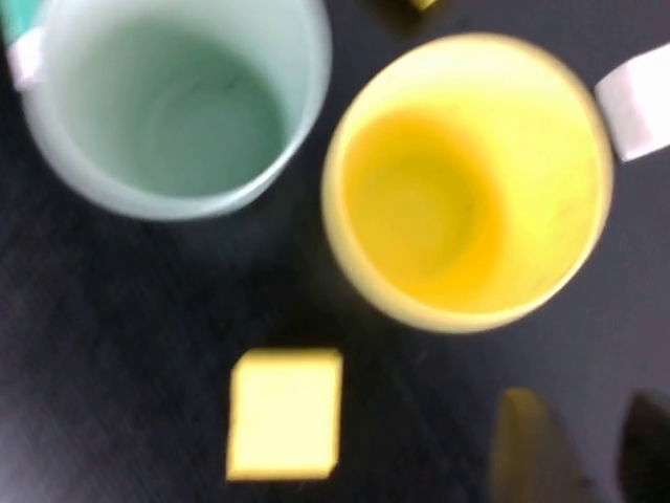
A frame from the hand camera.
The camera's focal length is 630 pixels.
So how far away from us is pixel [197, 63] in this picture?
(A) 547 mm
(B) 115 mm
(C) 251 mm
=> C
What distance is pixel [242, 77] from the camera at?
(A) 475 mm
(B) 865 mm
(C) 1573 mm
(D) 261 mm
=> D
Checking: how far is pixel [52, 329] from my camera right now?
(A) 437 mm
(B) 255 mm
=> B
Based on this photo, what's the distance between pixel [428, 168] and pixel [242, 77]?
(A) 86 mm
(B) 51 mm
=> A
